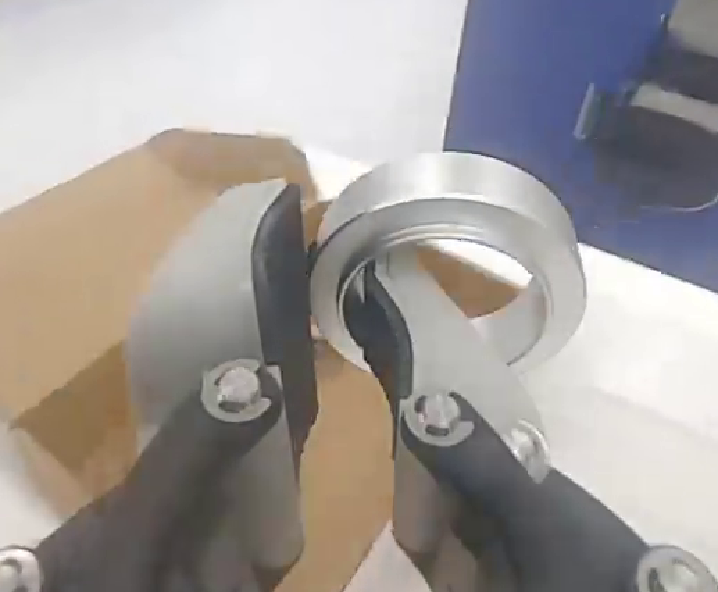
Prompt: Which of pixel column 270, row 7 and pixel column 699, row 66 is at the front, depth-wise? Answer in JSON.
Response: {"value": "pixel column 699, row 66"}

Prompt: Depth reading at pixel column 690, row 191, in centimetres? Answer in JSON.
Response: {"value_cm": 28}

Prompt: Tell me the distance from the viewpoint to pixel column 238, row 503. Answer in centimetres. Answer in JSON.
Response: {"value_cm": 9}

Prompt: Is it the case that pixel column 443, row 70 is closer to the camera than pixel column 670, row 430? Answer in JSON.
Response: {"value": false}

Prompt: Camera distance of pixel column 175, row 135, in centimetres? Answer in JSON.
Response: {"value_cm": 71}

